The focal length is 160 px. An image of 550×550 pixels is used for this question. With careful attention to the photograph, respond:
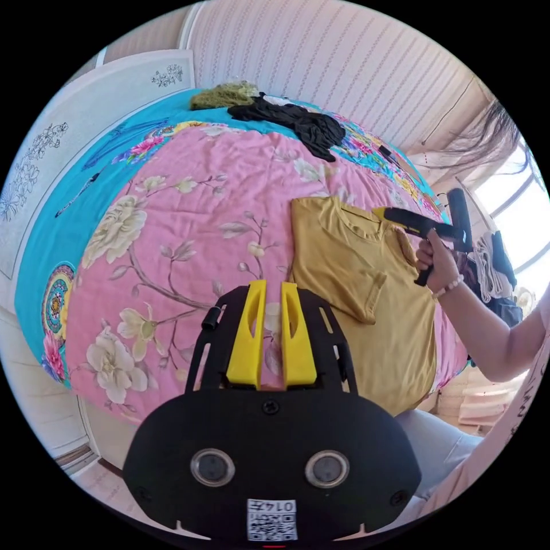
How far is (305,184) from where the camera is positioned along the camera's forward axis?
37.1 cm

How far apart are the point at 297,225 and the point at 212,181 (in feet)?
0.704

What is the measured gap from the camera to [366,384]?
0.238m

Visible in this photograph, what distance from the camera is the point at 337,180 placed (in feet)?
1.360

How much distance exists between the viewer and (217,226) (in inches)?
10.56

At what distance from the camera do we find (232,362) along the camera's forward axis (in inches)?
2.58

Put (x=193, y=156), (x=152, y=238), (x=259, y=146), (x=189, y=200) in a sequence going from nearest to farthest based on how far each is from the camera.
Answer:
(x=152, y=238) → (x=189, y=200) → (x=193, y=156) → (x=259, y=146)

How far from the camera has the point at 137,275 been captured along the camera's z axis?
0.199 m

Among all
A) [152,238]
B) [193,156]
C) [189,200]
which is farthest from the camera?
[193,156]

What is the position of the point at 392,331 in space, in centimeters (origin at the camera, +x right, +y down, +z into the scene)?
(25.4, 11.1, 28.9)

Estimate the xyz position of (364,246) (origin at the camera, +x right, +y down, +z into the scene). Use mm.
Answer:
(213, -83, 354)

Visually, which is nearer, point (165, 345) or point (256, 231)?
point (165, 345)

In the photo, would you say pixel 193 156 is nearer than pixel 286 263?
No

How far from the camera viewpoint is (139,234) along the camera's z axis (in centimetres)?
22.7

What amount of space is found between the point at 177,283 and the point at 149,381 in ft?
0.510

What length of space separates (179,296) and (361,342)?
31.9 cm

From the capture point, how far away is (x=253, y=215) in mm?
290

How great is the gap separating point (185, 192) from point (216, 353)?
13.85 inches

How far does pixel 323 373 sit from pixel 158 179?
47.4 cm

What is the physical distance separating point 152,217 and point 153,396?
31.4cm

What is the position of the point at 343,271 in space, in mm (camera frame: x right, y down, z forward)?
(132, -18, 302)

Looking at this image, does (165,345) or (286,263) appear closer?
(165,345)

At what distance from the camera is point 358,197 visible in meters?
0.417
